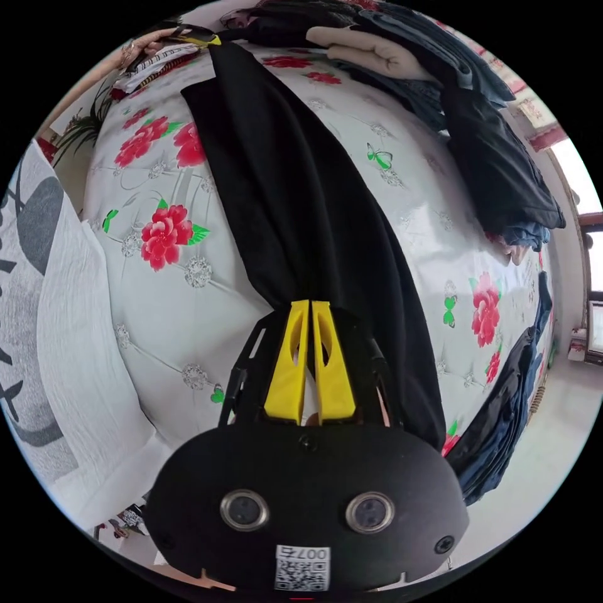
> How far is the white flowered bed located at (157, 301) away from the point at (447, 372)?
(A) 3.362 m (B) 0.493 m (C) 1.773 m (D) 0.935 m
(B)
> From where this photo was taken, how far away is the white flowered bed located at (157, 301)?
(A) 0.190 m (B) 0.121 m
(A)
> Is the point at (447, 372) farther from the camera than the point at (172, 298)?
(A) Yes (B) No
(A)
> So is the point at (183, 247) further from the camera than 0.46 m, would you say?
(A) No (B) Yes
(A)
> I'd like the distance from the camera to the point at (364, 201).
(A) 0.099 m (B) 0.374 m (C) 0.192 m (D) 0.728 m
(C)
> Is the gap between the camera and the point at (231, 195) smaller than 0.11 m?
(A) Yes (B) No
(B)
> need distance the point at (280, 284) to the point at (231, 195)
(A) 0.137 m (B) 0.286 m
(A)
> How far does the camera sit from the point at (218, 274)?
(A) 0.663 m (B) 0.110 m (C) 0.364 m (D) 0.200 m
(D)
